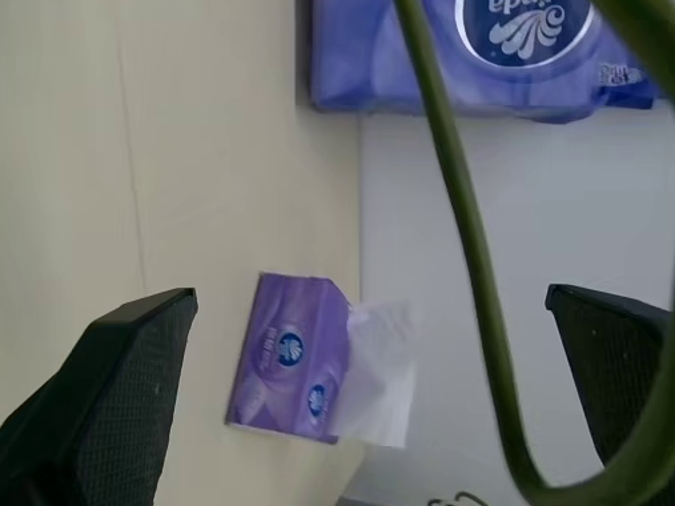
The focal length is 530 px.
Looking at this photo, what's the depth of the spot at (x=152, y=35)? [centimeters]
~28.2cm
Looking at this photo, what's the depth of the spot at (x=262, y=334)? [centimeters]
~39.3cm
Looking at this photo, what's the depth of the spot at (x=19, y=207)? [centimeters]
~21.2cm
Looking at this photo, what's the depth of the spot at (x=281, y=354)? [centimeters]
~38.3cm
